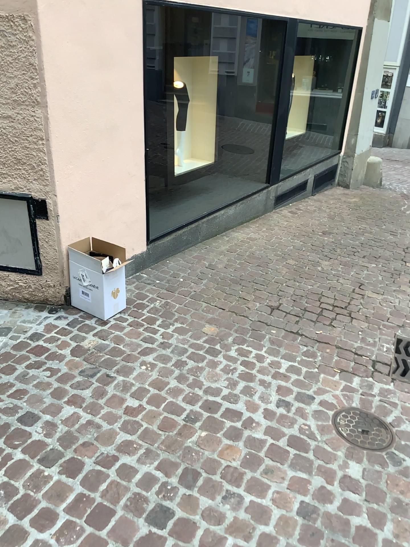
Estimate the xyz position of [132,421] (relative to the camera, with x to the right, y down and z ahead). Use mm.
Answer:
(-336, 718, 2129)

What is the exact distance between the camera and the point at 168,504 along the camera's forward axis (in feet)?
5.70

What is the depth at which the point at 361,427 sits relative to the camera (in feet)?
7.25

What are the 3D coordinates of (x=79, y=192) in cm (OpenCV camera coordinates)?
(-77, -47, 281)

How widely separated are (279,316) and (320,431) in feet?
3.57

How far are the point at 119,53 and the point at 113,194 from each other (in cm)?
87

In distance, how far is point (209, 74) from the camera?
4242 millimetres

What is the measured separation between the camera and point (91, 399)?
2238 millimetres

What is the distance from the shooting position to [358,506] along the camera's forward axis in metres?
1.80

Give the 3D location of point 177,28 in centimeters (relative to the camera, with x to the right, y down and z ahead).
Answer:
(-25, -218, 414)

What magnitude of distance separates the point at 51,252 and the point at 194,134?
80.5 inches

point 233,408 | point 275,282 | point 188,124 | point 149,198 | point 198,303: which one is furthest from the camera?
point 149,198

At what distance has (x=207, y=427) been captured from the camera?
212 cm

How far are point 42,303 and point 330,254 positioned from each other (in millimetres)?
2665

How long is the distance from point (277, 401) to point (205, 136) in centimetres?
288

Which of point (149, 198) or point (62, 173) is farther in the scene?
point (149, 198)

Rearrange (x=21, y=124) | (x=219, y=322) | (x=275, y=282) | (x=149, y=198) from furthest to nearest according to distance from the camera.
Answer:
1. (x=149, y=198)
2. (x=275, y=282)
3. (x=219, y=322)
4. (x=21, y=124)

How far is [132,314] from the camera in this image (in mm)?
2998

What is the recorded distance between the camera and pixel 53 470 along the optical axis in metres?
1.84

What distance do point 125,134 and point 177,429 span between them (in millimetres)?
1888

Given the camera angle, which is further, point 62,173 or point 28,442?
point 62,173

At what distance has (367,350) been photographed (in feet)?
9.32

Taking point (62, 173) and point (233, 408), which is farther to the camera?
point (62, 173)
